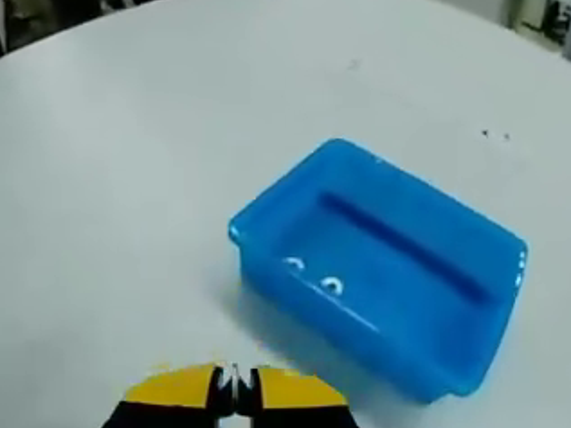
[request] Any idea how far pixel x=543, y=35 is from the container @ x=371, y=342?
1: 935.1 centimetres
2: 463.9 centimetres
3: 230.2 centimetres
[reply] 2
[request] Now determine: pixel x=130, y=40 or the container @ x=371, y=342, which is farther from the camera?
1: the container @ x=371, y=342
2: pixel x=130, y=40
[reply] 2
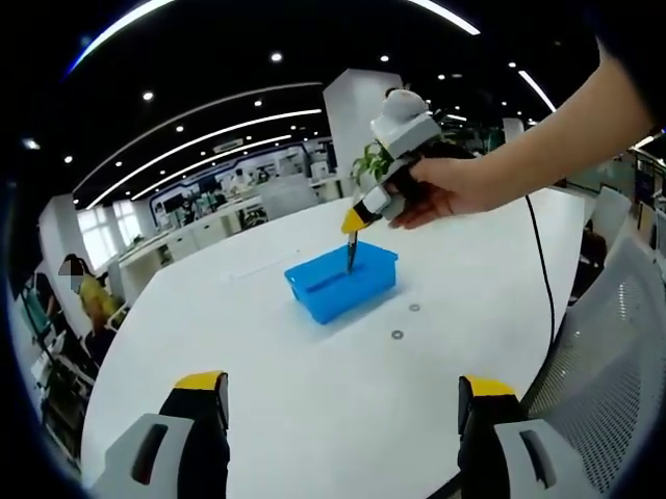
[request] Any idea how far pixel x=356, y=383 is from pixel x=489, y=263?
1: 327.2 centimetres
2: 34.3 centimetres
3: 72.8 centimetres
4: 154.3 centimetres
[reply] 2
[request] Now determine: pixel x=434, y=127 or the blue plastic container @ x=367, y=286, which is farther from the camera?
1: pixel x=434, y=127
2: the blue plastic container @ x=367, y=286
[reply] 2
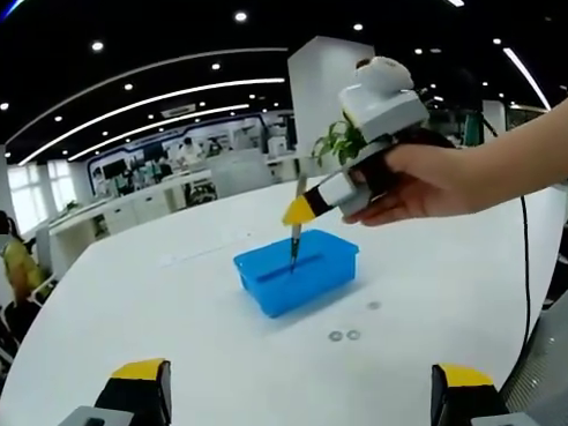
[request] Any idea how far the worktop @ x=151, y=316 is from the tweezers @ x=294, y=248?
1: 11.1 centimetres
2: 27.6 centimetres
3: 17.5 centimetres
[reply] 2
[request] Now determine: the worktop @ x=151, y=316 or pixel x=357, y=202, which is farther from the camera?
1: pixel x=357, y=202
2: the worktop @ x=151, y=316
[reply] 2
